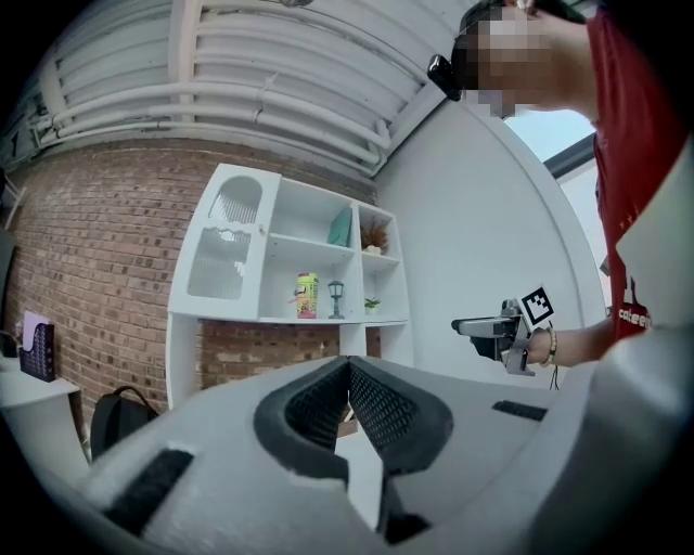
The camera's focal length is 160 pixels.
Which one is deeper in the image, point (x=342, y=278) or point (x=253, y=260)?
point (x=342, y=278)
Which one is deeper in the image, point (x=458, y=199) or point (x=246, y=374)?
point (x=458, y=199)
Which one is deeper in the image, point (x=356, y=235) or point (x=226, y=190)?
point (x=356, y=235)
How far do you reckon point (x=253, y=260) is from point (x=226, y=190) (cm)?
34.7
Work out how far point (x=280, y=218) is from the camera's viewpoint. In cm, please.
86.4
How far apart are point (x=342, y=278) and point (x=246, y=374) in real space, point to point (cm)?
68.1
